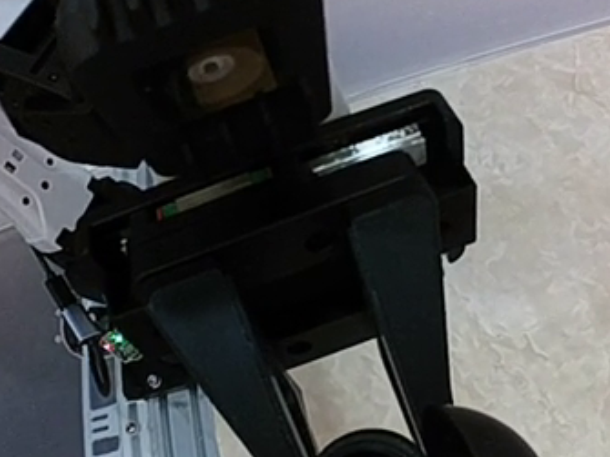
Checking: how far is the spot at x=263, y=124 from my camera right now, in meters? Somewhere near 0.109 meters.
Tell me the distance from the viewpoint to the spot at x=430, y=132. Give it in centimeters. It's about 15.2 centimeters away.
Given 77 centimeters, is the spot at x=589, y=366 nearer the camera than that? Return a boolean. True
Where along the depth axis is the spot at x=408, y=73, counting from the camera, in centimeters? I'd say 66.3 centimeters.
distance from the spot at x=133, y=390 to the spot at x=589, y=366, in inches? Roughly 14.8 inches.
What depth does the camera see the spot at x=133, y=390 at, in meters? Depth: 0.519 meters.
